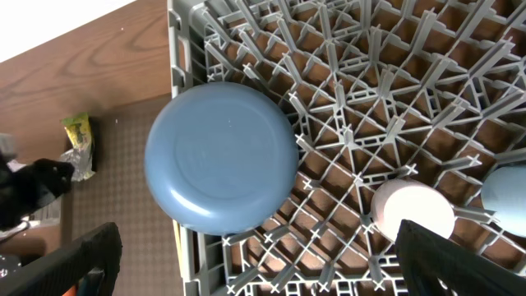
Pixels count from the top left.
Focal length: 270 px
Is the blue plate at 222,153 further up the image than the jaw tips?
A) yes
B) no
A)

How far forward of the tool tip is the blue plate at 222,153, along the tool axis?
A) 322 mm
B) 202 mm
B)

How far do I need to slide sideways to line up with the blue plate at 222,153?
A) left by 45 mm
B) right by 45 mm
A)

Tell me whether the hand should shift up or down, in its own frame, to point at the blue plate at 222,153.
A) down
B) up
A)

